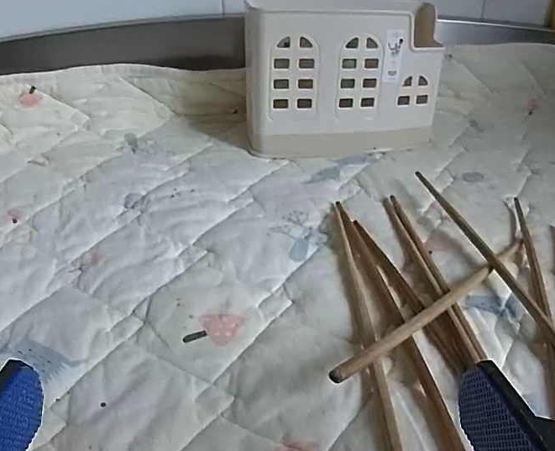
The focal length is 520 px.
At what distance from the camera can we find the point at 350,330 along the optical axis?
0.999ft

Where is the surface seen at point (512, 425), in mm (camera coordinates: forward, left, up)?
(88, -46, -39)

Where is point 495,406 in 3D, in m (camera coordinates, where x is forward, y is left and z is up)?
(0.096, -0.045, -0.037)

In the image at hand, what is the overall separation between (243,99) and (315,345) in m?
0.334

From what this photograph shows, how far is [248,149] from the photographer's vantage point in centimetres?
50.0

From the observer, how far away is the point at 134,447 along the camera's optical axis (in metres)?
0.231

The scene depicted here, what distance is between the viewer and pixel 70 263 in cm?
34.7

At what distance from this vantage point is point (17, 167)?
18.29 inches

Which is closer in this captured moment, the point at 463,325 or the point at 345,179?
the point at 463,325

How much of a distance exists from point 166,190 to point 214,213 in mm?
57

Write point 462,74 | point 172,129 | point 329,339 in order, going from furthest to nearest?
point 462,74 → point 172,129 → point 329,339

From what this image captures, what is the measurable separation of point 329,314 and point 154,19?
0.379m

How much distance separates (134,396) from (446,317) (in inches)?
7.48

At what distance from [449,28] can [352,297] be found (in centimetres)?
41.4

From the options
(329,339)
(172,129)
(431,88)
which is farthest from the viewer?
(172,129)

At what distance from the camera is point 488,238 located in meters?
0.383

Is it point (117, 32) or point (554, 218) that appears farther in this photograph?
point (117, 32)

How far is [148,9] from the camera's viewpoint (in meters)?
0.517

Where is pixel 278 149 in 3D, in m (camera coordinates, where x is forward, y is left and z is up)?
(0.488, -0.001, 0.072)

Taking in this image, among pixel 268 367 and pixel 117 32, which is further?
pixel 117 32

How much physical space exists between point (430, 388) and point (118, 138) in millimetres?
399

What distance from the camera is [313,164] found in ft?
1.575

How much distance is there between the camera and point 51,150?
1.624ft
